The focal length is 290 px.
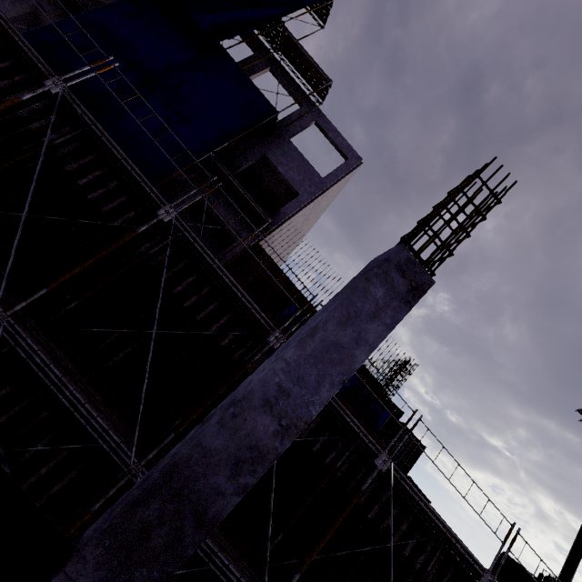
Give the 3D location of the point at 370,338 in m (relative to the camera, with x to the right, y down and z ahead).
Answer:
(0.81, 0.49, 2.98)

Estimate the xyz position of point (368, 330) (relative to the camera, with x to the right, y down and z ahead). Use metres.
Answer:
(0.80, 0.41, 2.99)

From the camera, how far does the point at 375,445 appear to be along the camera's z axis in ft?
23.5

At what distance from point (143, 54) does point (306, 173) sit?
897 centimetres

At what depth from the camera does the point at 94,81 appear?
1210cm

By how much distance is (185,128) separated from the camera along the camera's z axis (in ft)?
41.8

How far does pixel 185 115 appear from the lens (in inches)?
507

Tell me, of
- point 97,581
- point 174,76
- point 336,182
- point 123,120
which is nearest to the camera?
point 97,581

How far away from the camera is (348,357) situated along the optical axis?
288cm

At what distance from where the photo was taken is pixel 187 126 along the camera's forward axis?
12.8 metres

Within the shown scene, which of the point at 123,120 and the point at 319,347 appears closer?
the point at 319,347

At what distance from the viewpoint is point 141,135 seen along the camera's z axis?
12.2 meters

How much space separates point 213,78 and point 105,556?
16586 mm

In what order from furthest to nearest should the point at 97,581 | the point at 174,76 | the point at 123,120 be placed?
the point at 174,76, the point at 123,120, the point at 97,581

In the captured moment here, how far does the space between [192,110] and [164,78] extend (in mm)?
1847

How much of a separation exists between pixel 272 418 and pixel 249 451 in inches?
12.5

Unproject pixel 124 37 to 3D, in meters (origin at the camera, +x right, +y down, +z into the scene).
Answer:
(-7.34, -11.14, 12.80)

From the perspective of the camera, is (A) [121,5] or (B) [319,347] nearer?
(B) [319,347]

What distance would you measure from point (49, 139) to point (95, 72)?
8.01 feet

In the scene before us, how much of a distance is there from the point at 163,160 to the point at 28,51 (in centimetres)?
536

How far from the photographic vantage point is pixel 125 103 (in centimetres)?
1227

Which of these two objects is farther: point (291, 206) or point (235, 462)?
point (291, 206)

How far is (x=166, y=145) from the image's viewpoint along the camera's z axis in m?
12.4
